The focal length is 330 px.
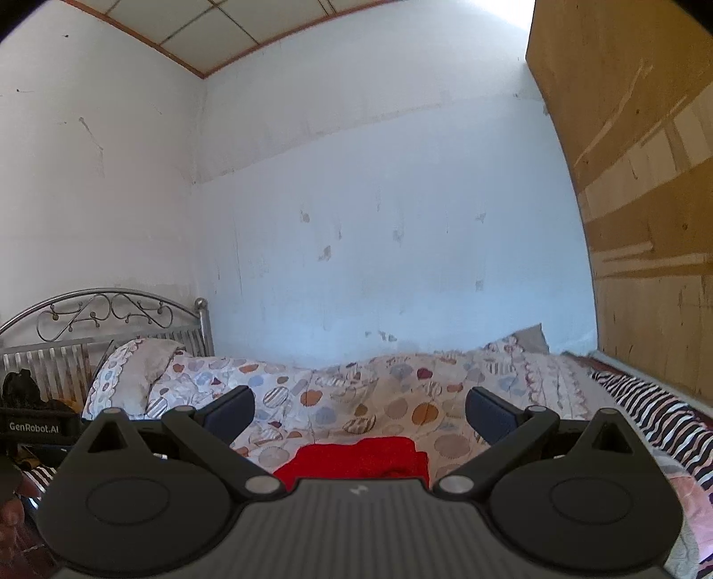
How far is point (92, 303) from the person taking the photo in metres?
1.214

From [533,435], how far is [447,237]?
5.211ft

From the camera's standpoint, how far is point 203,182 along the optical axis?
201.4cm

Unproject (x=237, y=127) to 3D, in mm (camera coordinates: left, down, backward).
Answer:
(857, -1265, -1921)

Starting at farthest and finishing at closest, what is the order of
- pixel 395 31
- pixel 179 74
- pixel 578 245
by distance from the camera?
pixel 179 74, pixel 395 31, pixel 578 245

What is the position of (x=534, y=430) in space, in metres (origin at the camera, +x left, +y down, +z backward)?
(-0.045, 0.031, -0.073)

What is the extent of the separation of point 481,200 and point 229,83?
206.0cm

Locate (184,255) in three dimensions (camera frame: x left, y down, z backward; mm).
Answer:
(1152, -353, -1918)

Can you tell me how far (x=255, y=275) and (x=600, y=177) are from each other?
1.875 meters

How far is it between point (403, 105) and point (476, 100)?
1.342 feet

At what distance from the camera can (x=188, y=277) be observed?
194.6cm

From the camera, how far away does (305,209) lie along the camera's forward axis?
178.3 centimetres

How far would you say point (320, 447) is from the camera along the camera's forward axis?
546 mm

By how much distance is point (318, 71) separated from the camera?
1730 mm

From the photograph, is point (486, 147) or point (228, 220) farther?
point (228, 220)

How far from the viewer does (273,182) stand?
1840mm

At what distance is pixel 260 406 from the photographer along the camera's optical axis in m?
0.846

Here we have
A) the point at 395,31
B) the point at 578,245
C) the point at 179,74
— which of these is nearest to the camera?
the point at 578,245

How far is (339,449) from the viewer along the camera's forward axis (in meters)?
0.529

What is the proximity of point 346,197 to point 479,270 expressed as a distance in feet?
2.595

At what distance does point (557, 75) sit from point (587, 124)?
337 mm

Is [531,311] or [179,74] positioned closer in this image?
[531,311]

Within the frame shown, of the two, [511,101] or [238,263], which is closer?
[511,101]
